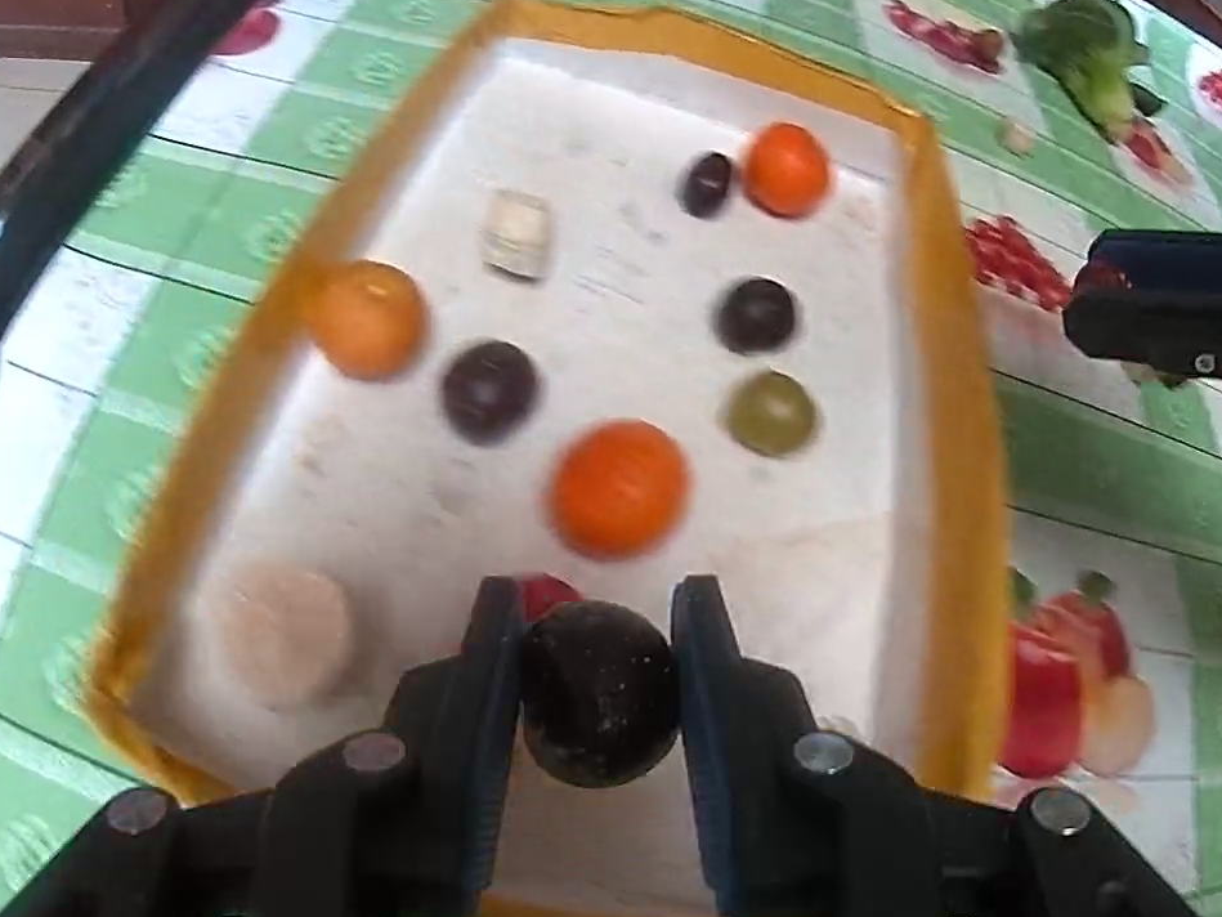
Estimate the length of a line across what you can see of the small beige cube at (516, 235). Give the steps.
Real span: about 2.5 cm
Opposite edges: (511, 274), (522, 193)
Span in the image = sqrt((522 - 511)^2 + (274 - 193)^2) = 82 px
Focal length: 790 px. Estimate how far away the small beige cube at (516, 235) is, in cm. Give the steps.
Depth = focal length * real span / span in the image = 790 * 2.5 / 82 = 24.1 cm
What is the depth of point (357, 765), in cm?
7.1
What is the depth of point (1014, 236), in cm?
33.1
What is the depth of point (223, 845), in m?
0.064
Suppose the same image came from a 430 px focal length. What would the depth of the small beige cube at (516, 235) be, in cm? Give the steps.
Depth = focal length * real span / span in the image = 430 * 2.5 / 82 = 13.1 cm
